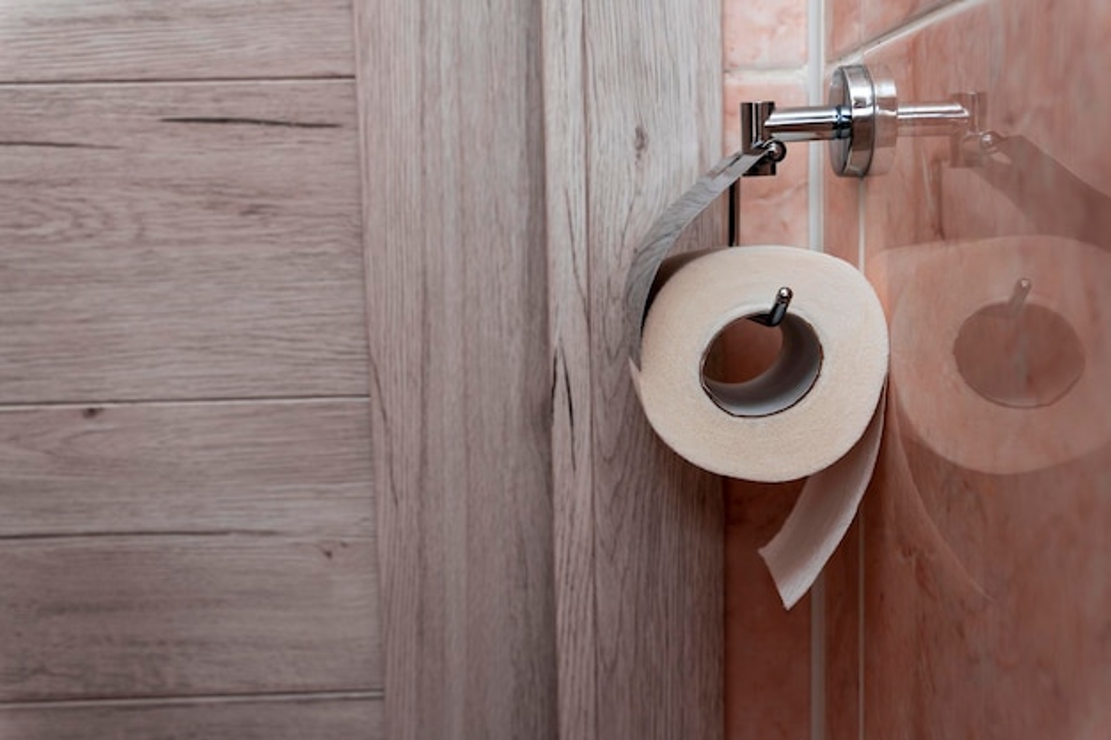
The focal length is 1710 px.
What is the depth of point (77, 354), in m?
0.812
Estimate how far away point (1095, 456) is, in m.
0.491
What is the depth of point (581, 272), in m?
0.766
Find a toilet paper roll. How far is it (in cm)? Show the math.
Location: (781, 400)
Endpoints: (728, 251), (827, 556)
Apparent size = √((827 - 728)² + (556 - 251)²) = 321 px
Real size ≈ 12.1 cm
Distance from the camera = focal length · real size / apparent size = 1710 · 12.1 / 321 = 64.5 cm
